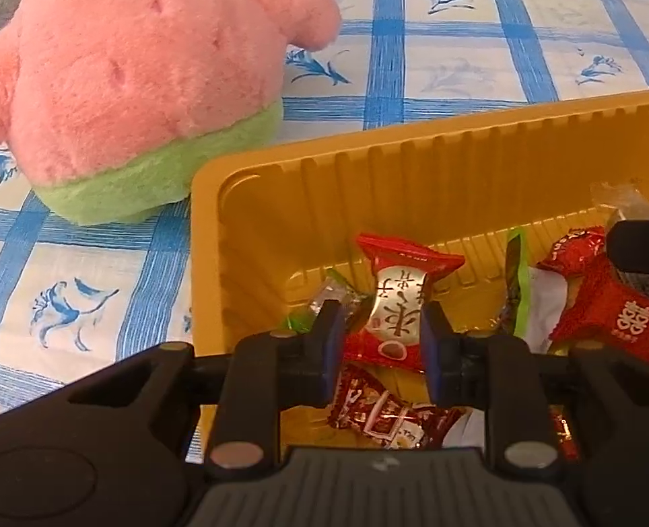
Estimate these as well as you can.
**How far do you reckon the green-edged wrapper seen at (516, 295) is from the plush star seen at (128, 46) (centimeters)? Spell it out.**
twenty centimetres

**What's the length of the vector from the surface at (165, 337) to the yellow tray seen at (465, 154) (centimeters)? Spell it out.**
eighteen centimetres

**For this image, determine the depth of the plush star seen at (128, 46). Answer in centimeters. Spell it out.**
nineteen centimetres

